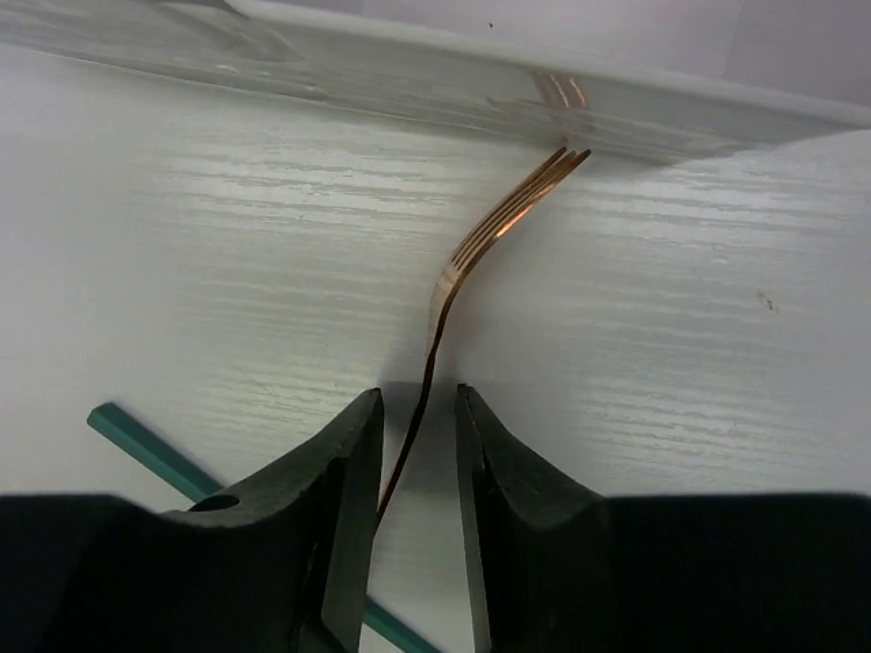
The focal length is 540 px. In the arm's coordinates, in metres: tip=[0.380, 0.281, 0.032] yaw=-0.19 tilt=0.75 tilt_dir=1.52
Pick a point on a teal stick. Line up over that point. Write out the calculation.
Teal stick: pixel (140, 442)
Spot straight below the gripper: (420, 398)
Offset right in the picture ≈ -0.087 m
Offset up in the picture ≈ -0.016 m
Picture right, in the arm's axes = (cos(yaw), sin(yaw)) = (cos(-0.19), sin(-0.19)) = (0.982, -0.189)
Picture up, in the arm's axes = (-sin(yaw), cos(yaw)) = (0.189, 0.982)
Move = offset right * picture right + offset up * picture up = -0.087 * (0.982, -0.189) + (-0.016) * (0.189, 0.982) = (-0.088, 0.001) m
Goal = tip + move = (0.380, 0.281) + (-0.088, 0.001) = (0.292, 0.282) m
Distance to move = sqrt((-0.088)^2 + 0.001^2) = 0.088 m
Lined up before moving (within 0.02 m)? 0.088 >= 0.02, so no
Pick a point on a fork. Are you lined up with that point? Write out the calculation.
Fork: pixel (527, 193)
Spot straight below the gripper: (420, 398)
Offset right in the picture ≈ 0.028 m
Offset up in the picture ≈ 0.054 m
Picture right, in the arm's axes = (cos(yaw), sin(yaw)) = (cos(-0.19), sin(-0.19)) = (0.982, -0.189)
Picture up, in the arm's axes = (-sin(yaw), cos(yaw)) = (0.189, 0.982)
Move = offset right * picture right + offset up * picture up = 0.028 * (0.982, -0.189) + 0.054 * (0.189, 0.982) = (0.038, 0.048) m
Goal = tip + move = (0.380, 0.281) + (0.038, 0.048) = (0.418, 0.329) m
Distance to move = sqrt(0.038^2 + 0.048^2) = 0.061 m
Lined up (within 0.02 m)? 0.061 >= 0.02, so no
